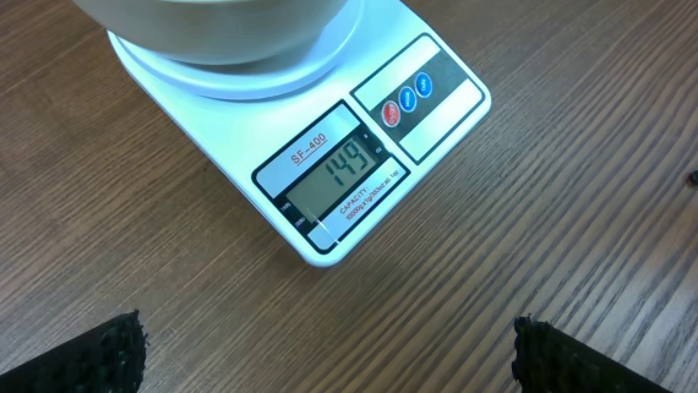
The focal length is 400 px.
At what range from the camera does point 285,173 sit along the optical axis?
203 millimetres

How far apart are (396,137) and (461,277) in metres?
0.086

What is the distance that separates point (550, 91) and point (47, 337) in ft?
1.069

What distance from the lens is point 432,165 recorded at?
22.5cm

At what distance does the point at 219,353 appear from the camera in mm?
193

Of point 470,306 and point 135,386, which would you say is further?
point 470,306

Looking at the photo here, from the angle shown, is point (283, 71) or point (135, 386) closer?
point (135, 386)

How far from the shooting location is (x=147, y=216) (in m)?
0.207

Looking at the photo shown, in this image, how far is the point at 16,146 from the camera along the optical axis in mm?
207

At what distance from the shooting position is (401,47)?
236 millimetres

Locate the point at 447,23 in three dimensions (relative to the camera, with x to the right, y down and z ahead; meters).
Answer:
(0.068, -0.120, 0.277)

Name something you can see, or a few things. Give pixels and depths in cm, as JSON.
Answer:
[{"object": "flat white kitchen scale", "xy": [421, 93], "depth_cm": 23.2}, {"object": "wooden desk", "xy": [582, 258], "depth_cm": 23.9}]

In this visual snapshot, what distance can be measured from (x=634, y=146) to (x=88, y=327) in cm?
34.3

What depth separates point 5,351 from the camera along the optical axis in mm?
179

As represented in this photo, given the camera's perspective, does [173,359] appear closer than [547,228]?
Yes

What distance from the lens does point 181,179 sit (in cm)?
21.6

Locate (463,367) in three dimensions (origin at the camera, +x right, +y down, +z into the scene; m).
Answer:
(0.060, 0.090, 0.209)

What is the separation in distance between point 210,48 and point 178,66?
4.6 centimetres
